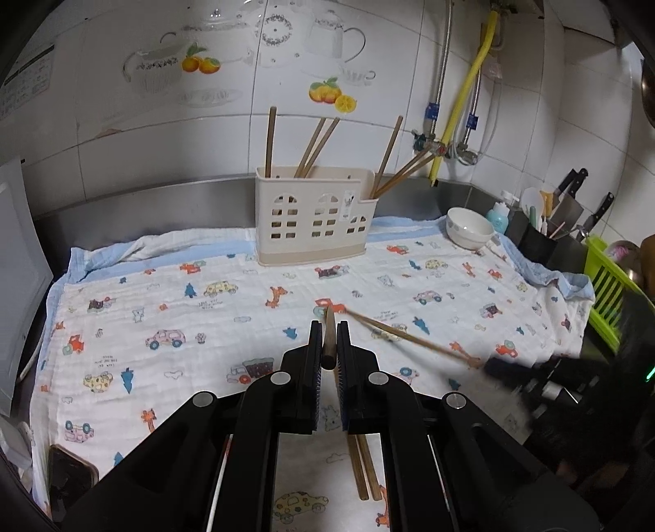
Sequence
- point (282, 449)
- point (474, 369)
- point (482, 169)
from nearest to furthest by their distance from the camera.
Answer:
point (282, 449)
point (474, 369)
point (482, 169)

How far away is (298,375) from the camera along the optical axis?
8.2cm

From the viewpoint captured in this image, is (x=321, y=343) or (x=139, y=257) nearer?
(x=321, y=343)

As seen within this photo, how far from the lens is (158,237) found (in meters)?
0.356

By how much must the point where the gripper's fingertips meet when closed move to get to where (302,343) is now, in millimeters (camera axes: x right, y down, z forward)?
(-32, 57, 151)

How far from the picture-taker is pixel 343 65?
359mm

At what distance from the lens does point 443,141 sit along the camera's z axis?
1.747 feet

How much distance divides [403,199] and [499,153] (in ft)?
1.173

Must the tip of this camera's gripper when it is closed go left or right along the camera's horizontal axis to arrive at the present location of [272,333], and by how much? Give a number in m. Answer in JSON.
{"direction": "left", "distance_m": 0.068}

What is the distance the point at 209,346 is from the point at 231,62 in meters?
0.421

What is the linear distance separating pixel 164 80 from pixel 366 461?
56.1 centimetres

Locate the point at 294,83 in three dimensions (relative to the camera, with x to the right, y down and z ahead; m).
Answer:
(-0.062, -0.315, 0.353)

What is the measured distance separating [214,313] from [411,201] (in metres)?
0.516

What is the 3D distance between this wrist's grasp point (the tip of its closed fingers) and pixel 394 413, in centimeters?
7.3

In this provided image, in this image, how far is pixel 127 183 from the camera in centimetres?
31.9

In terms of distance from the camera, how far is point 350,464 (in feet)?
0.567

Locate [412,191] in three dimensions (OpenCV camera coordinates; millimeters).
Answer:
(204, -181, 584)

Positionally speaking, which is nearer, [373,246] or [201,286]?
[201,286]

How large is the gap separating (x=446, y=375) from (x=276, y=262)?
29.6cm

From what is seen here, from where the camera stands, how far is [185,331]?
0.262 meters

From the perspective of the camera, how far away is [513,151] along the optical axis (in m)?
0.518

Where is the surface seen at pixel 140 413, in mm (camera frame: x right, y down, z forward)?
(-190, 149, 165)

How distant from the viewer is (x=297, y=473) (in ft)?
0.527

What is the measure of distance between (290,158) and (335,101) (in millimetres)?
140

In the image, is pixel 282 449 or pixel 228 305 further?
pixel 228 305

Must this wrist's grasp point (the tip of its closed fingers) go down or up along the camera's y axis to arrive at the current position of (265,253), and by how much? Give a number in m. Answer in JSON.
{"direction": "up", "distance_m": 0.053}

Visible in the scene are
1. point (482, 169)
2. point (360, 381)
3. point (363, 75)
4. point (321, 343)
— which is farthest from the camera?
point (482, 169)
